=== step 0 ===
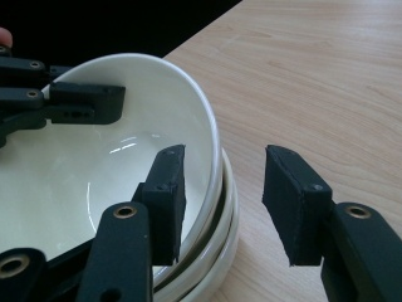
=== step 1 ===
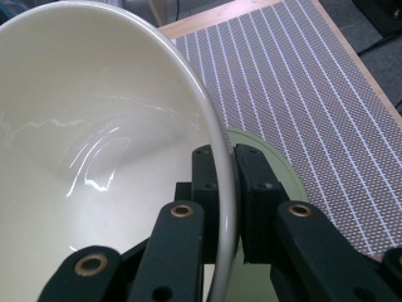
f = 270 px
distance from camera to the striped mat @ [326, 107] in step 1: 0.211 m
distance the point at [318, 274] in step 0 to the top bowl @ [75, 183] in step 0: 0.163 m
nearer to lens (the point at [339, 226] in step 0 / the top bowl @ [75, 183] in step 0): the point at [339, 226] in step 0
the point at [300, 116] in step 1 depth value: 0.213 m
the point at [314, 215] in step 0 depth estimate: 0.073 m
